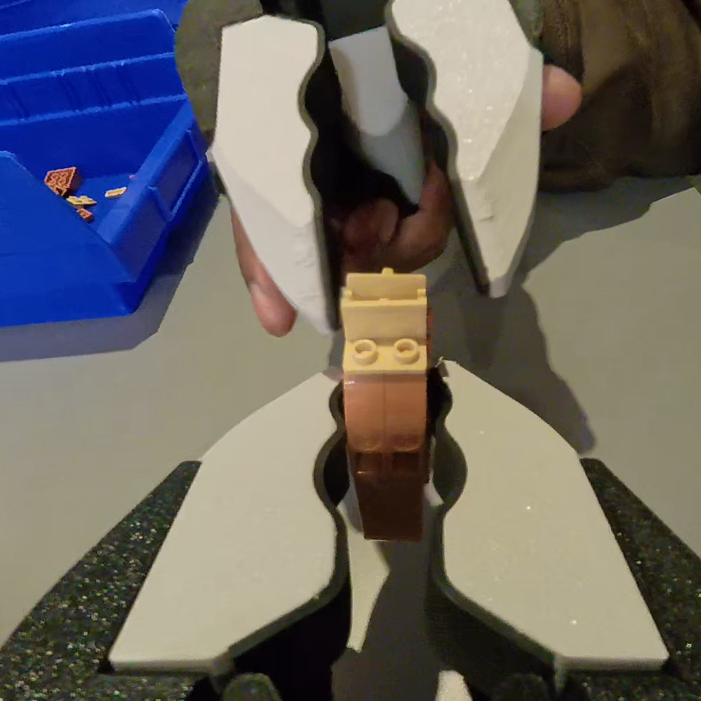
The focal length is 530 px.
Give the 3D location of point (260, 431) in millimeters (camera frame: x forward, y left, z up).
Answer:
(102, 17, -17)

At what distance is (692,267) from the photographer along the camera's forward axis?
0.869 ft

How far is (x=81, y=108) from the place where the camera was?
44.6 centimetres

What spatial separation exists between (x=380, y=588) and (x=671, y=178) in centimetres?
30.3

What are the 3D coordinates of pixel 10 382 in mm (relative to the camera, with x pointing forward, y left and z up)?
(305, 185, -22)

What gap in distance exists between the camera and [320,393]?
0.374ft

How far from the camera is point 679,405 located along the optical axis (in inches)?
8.12

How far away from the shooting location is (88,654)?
0.204 feet

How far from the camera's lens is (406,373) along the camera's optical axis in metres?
0.10

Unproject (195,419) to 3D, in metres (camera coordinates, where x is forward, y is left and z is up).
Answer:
(0.257, 0.073, -0.036)

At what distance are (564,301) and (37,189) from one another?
25.5 centimetres

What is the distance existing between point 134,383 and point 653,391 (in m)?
0.25

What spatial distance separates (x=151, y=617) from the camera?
6.6 cm

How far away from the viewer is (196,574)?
0.07 meters

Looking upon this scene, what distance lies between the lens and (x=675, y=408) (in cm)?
20.6
